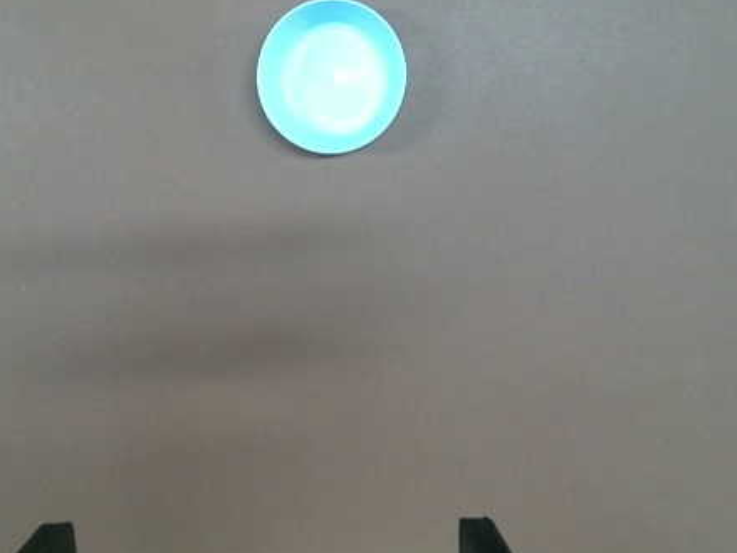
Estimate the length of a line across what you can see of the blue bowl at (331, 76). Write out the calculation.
Physical size ≈ 12.3 cm
Edge pixels: (257, 76), (405, 76)
Size in pixels = 405 - 257 = 148 px
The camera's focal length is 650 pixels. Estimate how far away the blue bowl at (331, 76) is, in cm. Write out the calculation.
Depth = focal length * physical size / size in pixels = 650 * 12.3 / 148 = 54.0 cm
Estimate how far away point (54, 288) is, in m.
0.627
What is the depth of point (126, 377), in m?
0.642
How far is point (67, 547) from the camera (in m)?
0.144
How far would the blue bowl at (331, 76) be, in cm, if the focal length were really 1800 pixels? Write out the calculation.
Depth = focal length * physical size / size in pixels = 1800 * 12.3 / 148 = 149.6 cm
